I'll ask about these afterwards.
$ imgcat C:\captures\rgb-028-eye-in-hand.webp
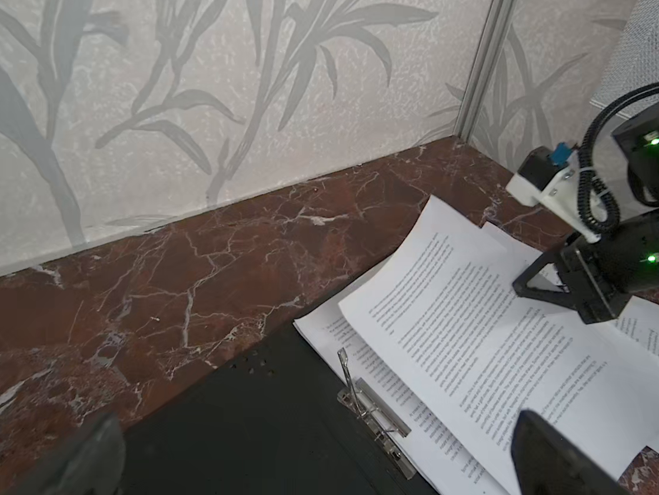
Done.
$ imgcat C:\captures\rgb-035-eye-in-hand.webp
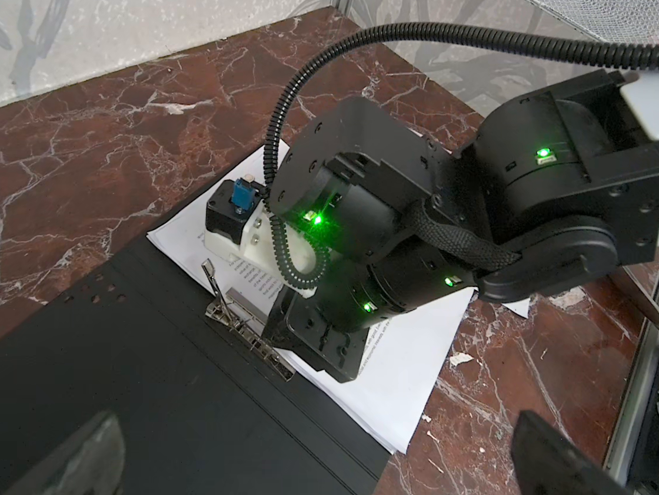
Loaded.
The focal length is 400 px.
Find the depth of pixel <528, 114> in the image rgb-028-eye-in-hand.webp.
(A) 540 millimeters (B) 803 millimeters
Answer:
(B) 803 millimeters
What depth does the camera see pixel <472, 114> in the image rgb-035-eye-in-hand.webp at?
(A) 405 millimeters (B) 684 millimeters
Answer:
(B) 684 millimeters
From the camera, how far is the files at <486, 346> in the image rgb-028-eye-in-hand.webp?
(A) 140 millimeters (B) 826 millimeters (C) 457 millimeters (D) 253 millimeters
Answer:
(C) 457 millimeters
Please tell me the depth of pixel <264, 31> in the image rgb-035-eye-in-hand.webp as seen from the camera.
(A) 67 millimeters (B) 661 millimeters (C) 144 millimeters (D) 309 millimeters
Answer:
(B) 661 millimeters
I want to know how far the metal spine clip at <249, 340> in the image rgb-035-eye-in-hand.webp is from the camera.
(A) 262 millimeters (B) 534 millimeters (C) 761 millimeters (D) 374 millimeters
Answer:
(D) 374 millimeters
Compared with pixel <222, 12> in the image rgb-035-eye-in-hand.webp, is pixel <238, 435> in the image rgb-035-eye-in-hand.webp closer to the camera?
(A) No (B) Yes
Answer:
(B) Yes
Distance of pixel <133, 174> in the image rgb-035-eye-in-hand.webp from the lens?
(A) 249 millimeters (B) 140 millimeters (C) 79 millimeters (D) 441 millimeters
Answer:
(D) 441 millimeters
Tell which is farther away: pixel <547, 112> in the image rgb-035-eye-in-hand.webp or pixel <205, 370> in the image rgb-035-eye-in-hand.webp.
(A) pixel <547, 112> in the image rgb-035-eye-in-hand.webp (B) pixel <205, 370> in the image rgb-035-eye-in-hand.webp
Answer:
(B) pixel <205, 370> in the image rgb-035-eye-in-hand.webp
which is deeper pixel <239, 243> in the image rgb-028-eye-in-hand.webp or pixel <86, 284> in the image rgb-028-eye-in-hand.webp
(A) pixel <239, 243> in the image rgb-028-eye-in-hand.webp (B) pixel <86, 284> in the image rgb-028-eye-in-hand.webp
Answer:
(A) pixel <239, 243> in the image rgb-028-eye-in-hand.webp
